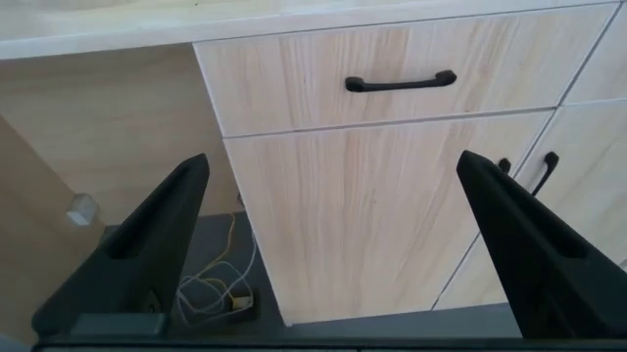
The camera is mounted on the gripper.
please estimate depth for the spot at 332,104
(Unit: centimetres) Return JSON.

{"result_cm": 37.1}

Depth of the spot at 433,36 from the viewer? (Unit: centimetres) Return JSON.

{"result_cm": 31.7}

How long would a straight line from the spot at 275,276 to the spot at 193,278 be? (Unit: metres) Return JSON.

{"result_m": 0.535}

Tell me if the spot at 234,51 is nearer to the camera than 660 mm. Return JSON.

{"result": true}

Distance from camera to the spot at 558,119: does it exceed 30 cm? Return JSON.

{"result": true}

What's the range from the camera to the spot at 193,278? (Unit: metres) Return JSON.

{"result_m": 1.123}

